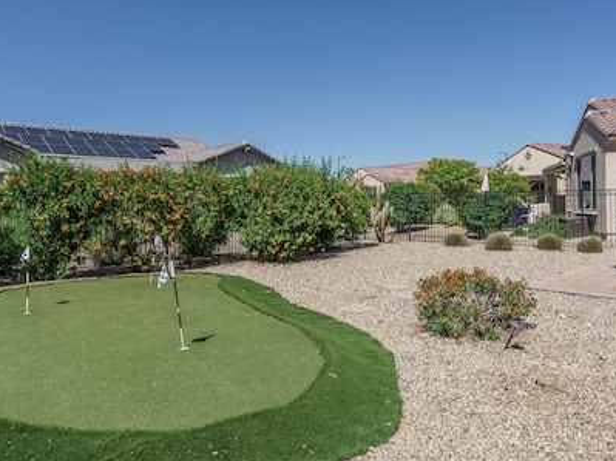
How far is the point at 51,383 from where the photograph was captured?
452 centimetres

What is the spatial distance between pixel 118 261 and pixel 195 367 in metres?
8.77

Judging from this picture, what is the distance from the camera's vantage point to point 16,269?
1077 cm

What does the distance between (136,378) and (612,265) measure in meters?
11.0

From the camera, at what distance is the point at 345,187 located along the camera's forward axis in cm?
1453

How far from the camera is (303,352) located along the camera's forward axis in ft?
18.0

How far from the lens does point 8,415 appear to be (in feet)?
12.9

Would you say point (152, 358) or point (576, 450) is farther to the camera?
point (152, 358)

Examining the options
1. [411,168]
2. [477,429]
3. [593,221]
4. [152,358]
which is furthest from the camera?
[411,168]

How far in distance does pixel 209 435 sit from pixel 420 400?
2.04m

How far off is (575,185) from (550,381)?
59.6ft

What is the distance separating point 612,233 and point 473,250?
4.43 meters

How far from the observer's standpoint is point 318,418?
402 cm

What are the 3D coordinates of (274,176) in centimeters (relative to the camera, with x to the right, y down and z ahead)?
(-91, -147, 1334)

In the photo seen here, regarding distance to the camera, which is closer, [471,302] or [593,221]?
[471,302]

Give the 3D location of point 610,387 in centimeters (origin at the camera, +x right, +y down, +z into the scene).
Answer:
(293, 152, 485)

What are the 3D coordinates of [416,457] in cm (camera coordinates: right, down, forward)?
(78, 163, 367)

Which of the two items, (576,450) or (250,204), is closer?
(576,450)

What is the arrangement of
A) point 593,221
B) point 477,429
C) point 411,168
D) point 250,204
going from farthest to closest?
point 411,168, point 593,221, point 250,204, point 477,429

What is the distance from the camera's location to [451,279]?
22.4ft

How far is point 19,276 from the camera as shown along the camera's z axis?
35.8 ft

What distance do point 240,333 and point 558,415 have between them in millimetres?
3461

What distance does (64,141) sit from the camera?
25.1 metres
